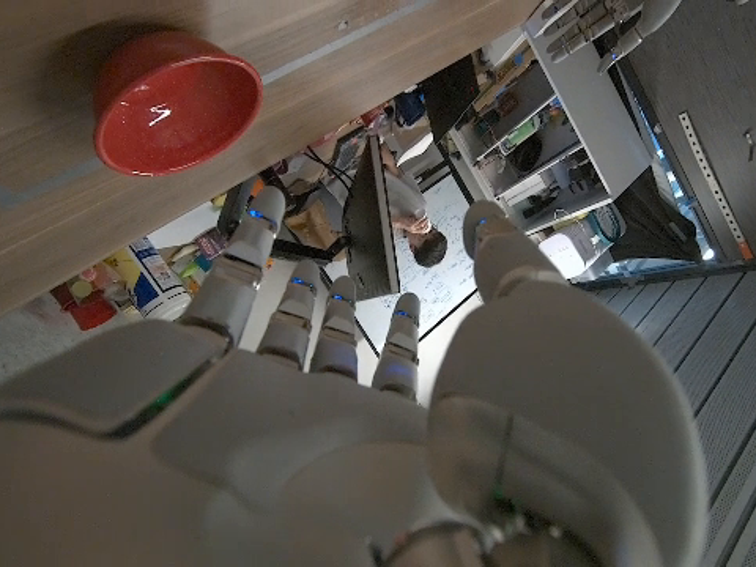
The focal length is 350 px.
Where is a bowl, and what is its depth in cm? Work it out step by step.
Position in the image: (178, 93)
Edges: (177, 32), (177, 170)
Size in pixels = 170 - 32 = 138 px
True size ≈ 14.0 cm
Depth = focal length × true size / size in pixels = 350 × 14.0 / 138 = 35.5 cm
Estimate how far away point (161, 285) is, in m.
0.852
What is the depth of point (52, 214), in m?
0.419
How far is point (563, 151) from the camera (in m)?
2.168
